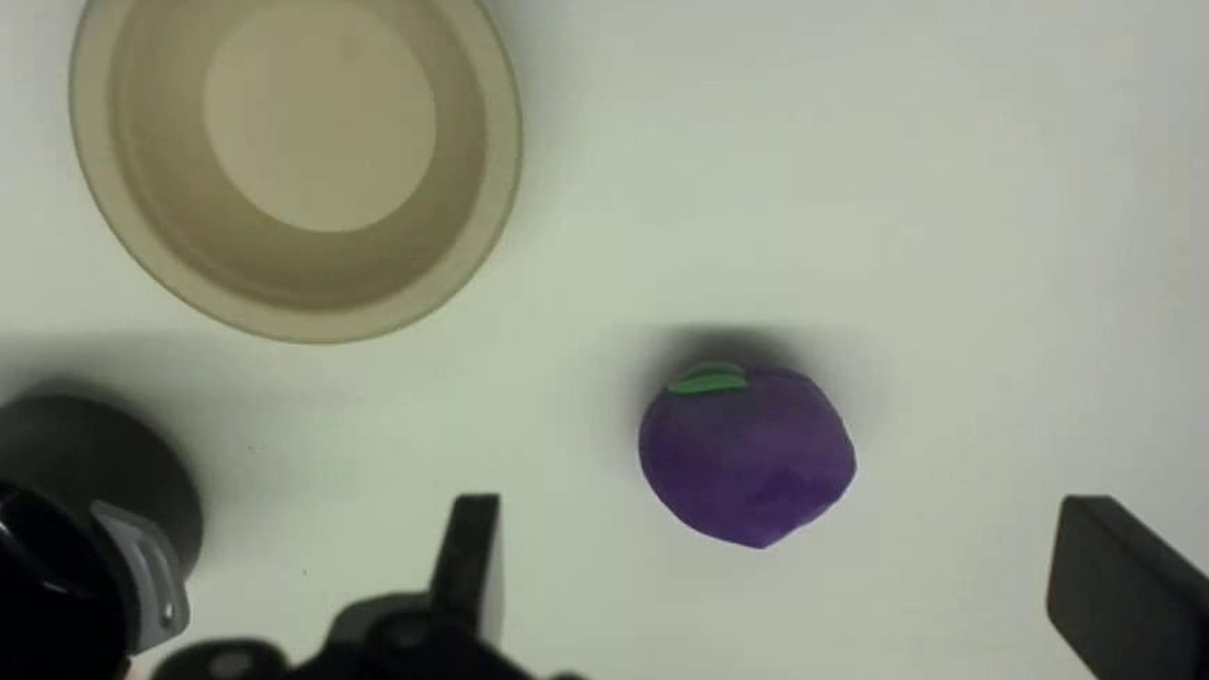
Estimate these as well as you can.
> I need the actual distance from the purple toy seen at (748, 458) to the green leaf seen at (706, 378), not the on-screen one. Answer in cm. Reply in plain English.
Going straight from the purple toy seen at (748, 458) to the green leaf seen at (706, 378) covers 3.9 cm.
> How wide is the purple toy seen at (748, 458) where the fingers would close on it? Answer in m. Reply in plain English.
Width-wise, the purple toy seen at (748, 458) comes in at 0.078 m.
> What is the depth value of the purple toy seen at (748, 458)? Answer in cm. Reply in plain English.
In this image, the depth of the purple toy seen at (748, 458) is roughly 37.7 cm.
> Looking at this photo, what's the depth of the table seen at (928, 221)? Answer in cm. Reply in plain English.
Seen from the camera, the table seen at (928, 221) lies at a depth of 40.5 cm.
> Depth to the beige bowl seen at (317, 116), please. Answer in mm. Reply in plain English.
The beige bowl seen at (317, 116) lies at roughly 387 mm from the camera.
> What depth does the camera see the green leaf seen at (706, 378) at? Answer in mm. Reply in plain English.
The camera is separated from the green leaf seen at (706, 378) by 398 mm.
